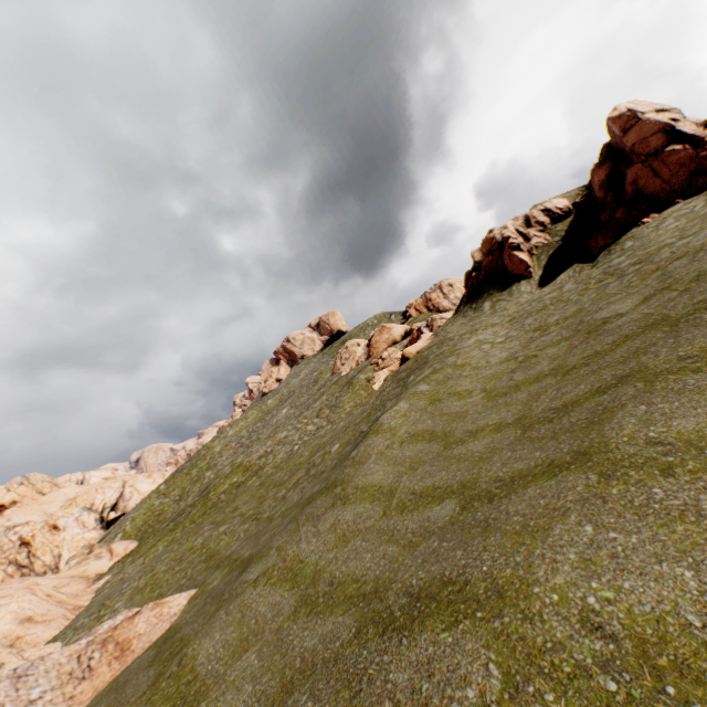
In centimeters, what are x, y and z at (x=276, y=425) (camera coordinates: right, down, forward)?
(-1500, 1414, 6906)

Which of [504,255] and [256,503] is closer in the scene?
[256,503]

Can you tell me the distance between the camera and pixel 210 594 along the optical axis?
1334 cm

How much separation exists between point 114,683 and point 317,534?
8.19 meters

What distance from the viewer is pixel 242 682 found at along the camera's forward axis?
652 cm

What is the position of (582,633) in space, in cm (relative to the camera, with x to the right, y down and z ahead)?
(215, 262, 331)

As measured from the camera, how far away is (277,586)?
9.30 metres

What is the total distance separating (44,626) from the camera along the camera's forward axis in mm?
25516

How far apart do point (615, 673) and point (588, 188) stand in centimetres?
3589

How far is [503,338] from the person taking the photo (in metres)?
20.2

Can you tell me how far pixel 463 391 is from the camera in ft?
51.1

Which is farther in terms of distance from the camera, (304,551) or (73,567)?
(73,567)

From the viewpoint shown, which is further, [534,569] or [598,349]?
[598,349]

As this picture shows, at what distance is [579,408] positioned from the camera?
26.8 ft

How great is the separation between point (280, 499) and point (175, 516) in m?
39.2

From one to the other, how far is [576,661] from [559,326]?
15905 millimetres

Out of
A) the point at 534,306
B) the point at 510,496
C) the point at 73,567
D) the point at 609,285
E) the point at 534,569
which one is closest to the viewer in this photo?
the point at 534,569

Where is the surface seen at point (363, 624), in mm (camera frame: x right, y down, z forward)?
(167, 4303, 5609)

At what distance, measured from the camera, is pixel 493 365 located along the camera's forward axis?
55.5 feet

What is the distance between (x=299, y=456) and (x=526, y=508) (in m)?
30.2

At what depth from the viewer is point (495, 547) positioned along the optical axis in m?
5.21

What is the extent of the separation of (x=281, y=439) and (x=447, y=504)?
47.0 metres

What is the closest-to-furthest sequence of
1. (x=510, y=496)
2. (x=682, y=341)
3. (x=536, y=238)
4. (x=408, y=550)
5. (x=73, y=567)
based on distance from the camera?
1. (x=510, y=496)
2. (x=408, y=550)
3. (x=682, y=341)
4. (x=536, y=238)
5. (x=73, y=567)
